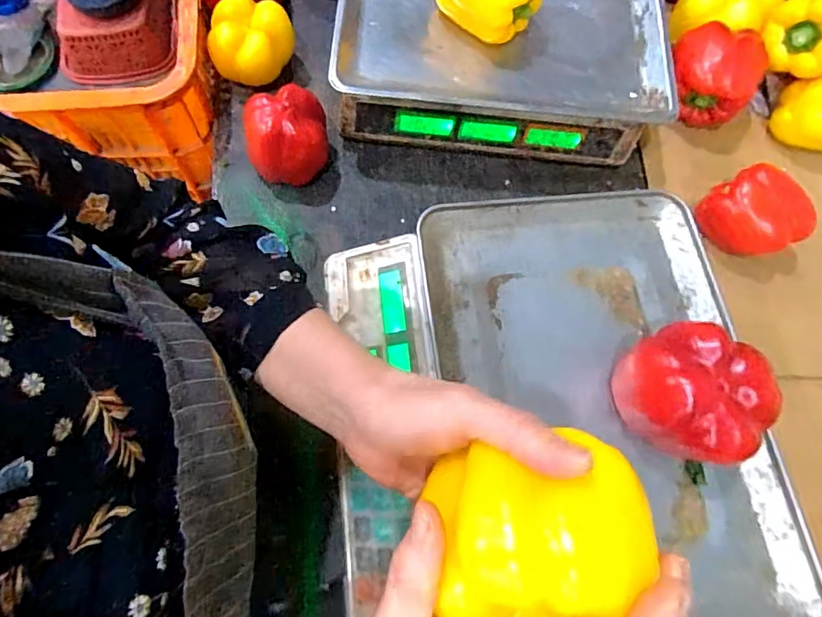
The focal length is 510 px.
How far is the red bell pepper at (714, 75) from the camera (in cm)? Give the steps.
Edge pixels: (714, 21), (714, 128)
True span: about 11.8 cm
Span in pixels = 128 - 21 = 107 px
Distance from the camera = focal length * true span / span in pixels = 510 * 11.8 / 107 = 56.2 cm
